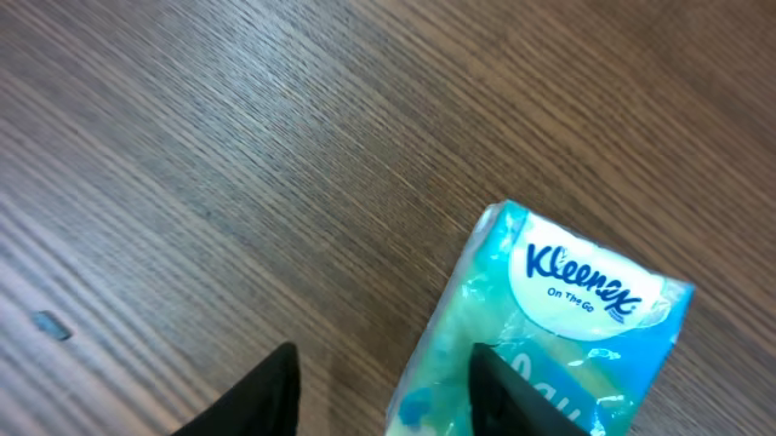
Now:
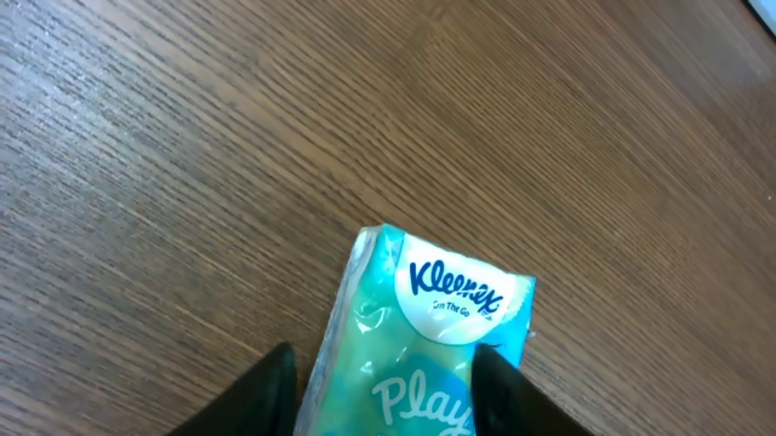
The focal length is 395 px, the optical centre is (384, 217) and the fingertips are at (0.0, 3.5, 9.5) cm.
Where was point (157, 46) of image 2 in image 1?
[422, 29]
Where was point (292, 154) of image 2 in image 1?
[533, 127]
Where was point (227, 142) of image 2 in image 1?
[474, 114]
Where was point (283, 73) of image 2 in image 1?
[529, 48]
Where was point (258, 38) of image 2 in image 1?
[509, 15]
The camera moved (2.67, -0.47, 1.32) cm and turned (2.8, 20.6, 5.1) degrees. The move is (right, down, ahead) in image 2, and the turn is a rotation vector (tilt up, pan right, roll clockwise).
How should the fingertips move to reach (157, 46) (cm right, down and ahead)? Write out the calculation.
Match in image 1: (422, 29)
Lens distortion: small
Without the rotation = (422, 29) rotated by (-2.8, -20.6, -5.1) degrees = (262, 49)
Parallax in x = 262 − 157 = 105 px
Pixels from centre = 262 − 384 = -122 px
Depth = (focal length × move right − pixels from centre × move ahead) ÷ parallax = (395 × 2.67 − (-122) × 1.32) ÷ 105 = (1054.65 − (-161.04)) ÷ 105 = 1215.69 ÷ 105 = 11.6 cm
Right of the camera = (x − centre x) × depth ÷ focal length = (157 − 384) × 11.6 ÷ 395 = -6.7 cm
Down from the camera = (y − centre y) × depth ÷ focal length = (46 − 217) × 11.6 ÷ 395 = -5.0 cm
Offset = (right, down, depth) − fingertips = (-6.7, -5.0, 11.6) − (0.0, 3.5, 9.5) = (-6.7, -8.5, 2.1) cm
Would closing now pinch that exact spot? no
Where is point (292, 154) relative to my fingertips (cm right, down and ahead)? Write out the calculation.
Match in image 1: (533, 127)
Lens distortion: small
Without the rotation = (533, 127) rotated by (-2.8, -20.6, -5.1) degrees = (377, 146)
Parallax in x = 377 − 292 = 85 px
Pixels from centre = 377 − 384 = -7 px
Depth = (focal length × move right − pixels from centre × move ahead) ÷ parallax = (395 × 2.67 − (-7) × 1.32) ÷ 85 = (1054.65 − (-9.24)) ÷ 85 = 1063.89 ÷ 85 = 12.5 cm
Right of the camera = (x − centre x) × depth ÷ focal length = (292 − 384) × 12.5 ÷ 395 = -2.9 cm
Down from the camera = (y − centre y) × depth ÷ focal length = (154 − 217) × 12.5 ÷ 395 = -2.0 cm
Offset = (right, down, depth) − fingertips = (-2.9, -2.0, 12.5) − (0.0, 3.5, 9.5) = (-2.9, -5.5, 3.0) cm
Would closing now pinch that exact spot? no
